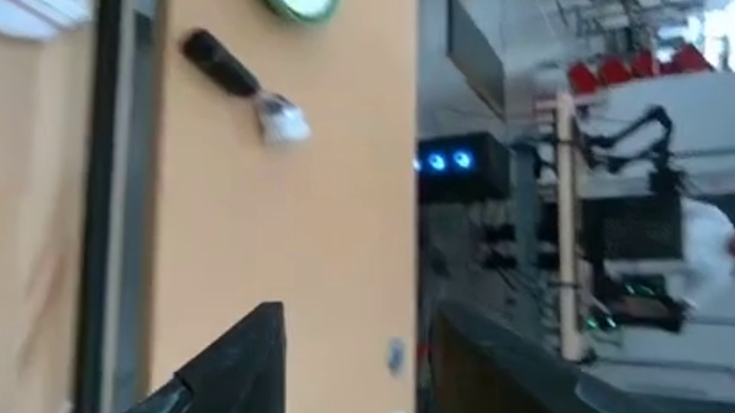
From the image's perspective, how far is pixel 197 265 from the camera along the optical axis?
63.4 cm

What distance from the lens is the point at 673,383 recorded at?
150.09 inches

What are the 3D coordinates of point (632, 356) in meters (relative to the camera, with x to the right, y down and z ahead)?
(1.682, 0.972, 3.914)

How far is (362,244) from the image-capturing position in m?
1.016

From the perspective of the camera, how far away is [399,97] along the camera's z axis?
1209 mm

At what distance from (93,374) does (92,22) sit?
1.075 ft

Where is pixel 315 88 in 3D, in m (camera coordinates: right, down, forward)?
(-0.083, -0.181, 0.903)

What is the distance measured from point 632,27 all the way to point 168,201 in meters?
4.685

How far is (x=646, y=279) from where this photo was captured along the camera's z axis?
10.119 ft

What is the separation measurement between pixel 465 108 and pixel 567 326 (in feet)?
5.928

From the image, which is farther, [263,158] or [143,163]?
[263,158]

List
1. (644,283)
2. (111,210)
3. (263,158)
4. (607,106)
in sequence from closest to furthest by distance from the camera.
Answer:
(111,210) → (263,158) → (644,283) → (607,106)

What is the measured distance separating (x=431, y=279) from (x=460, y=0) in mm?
2348

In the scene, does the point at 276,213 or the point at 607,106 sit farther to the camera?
the point at 607,106

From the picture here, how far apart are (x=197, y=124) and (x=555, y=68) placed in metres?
4.419

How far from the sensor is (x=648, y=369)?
389.5cm

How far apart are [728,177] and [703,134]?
325mm

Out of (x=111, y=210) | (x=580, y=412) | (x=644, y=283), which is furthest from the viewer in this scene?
(x=644, y=283)

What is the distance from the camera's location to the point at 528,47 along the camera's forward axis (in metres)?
4.749

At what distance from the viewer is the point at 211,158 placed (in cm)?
67.1

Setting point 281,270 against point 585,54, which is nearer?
point 281,270

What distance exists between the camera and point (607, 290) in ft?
10.179

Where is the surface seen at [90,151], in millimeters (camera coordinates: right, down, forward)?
(-256, -52, 510)
